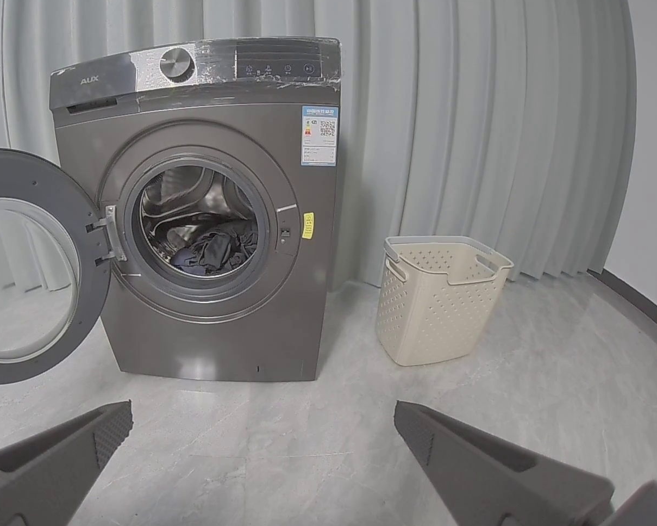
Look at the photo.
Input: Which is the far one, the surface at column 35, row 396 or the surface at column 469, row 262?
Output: surface at column 469, row 262
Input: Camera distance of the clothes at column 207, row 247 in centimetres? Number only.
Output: 68.0
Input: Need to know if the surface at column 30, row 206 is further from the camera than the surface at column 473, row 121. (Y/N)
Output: N
